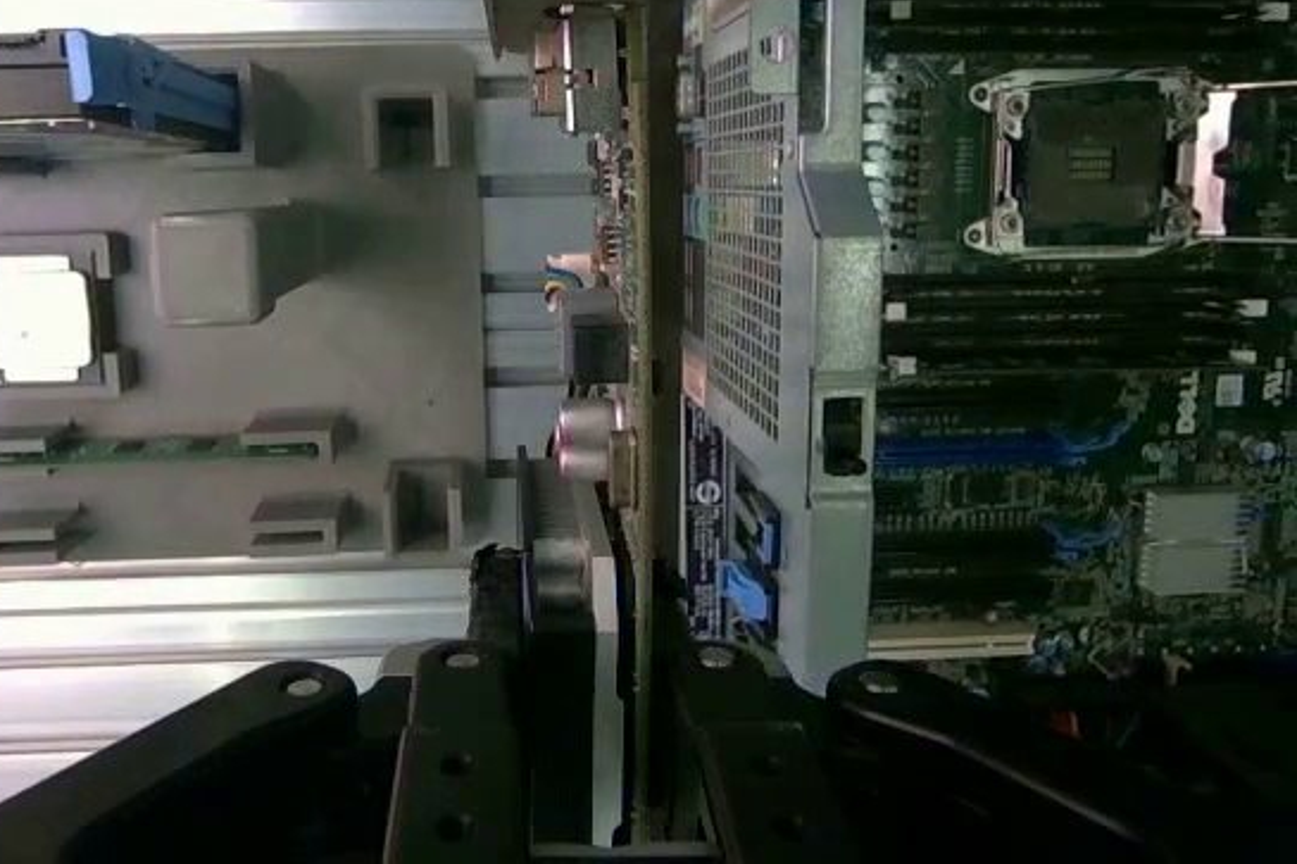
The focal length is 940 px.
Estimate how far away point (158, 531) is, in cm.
38.8
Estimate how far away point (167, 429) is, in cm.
38.4
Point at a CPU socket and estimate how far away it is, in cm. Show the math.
Location: (1093, 148)
Endpoints: (991, 164), (1193, 164)
Span in the image = 1193 - 991 = 202 px
Physical span ≈ 8.1 cm
Depth = focal length * physical span / span in the image = 940 * 8.1 / 202 = 37.7 cm
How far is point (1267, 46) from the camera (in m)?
0.370
